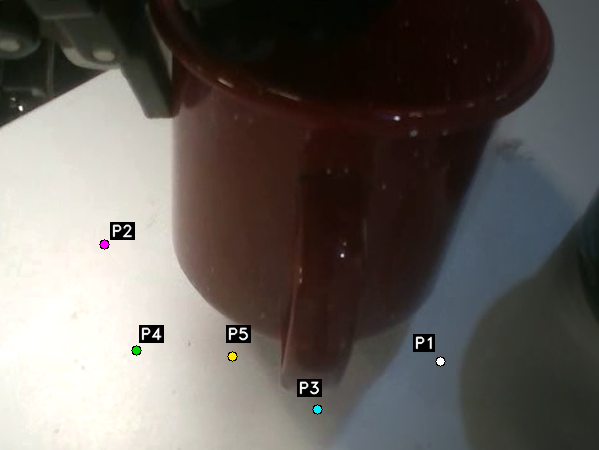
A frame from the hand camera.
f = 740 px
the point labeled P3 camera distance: 9.3 inches
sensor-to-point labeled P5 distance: 9.7 inches
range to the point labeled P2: 10.6 inches
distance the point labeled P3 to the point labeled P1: 1.7 inches
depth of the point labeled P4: 9.9 inches
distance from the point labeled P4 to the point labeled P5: 1.3 inches
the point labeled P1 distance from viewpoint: 9.5 inches
